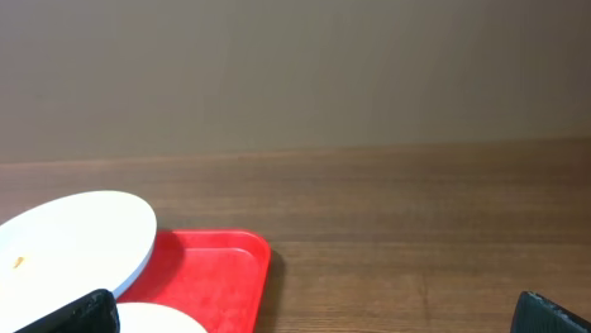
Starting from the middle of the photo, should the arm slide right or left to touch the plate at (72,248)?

left

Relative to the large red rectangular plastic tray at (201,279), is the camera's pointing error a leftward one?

no

